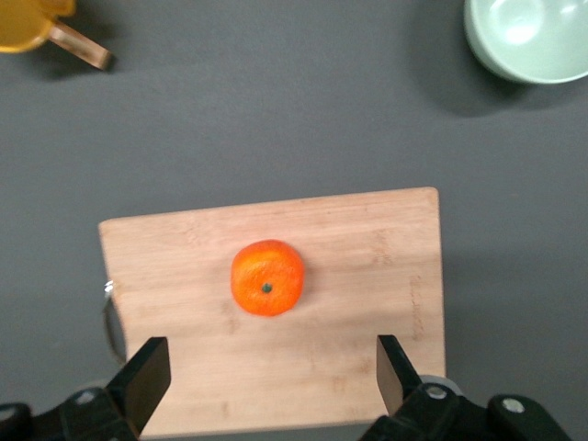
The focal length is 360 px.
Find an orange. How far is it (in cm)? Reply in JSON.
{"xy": [268, 266], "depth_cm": 29.7}
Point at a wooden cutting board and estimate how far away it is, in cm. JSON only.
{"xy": [297, 367], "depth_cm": 36.8}
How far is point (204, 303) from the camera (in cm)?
36.0
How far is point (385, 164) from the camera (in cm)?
34.8
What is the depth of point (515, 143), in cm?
34.3
